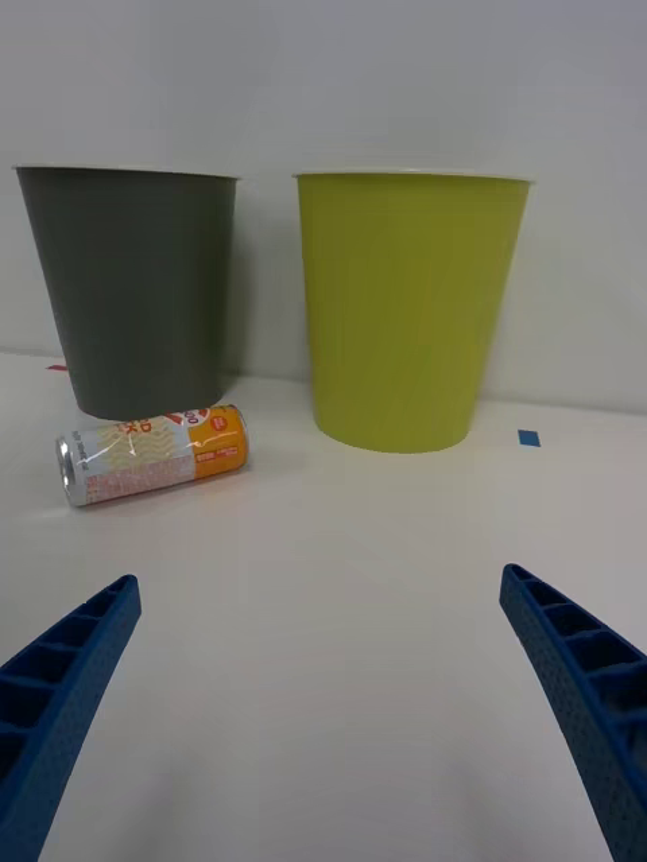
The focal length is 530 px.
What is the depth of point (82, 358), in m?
0.503
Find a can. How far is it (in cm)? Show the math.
Pixel: (121, 459)
Opposite edges: (60, 472), (245, 435)
Span in pixels = sqrt((245 - 60)^2 + (472 - 435)^2) = 189 px
True span ≈ 13.3 cm
Distance = focal length * true span / span in pixels = 530 * 13.3 / 189 = 37.3 cm
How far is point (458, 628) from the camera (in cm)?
28.3
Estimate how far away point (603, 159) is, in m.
0.506
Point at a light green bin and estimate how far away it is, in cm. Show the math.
Pixel: (403, 301)
Opposite edges: (413, 173), (413, 451)
Span in pixels = 451 - 173 = 278 px
True span ≈ 22.9 cm
Distance = focal length * true span / span in pixels = 530 * 22.9 / 278 = 43.7 cm
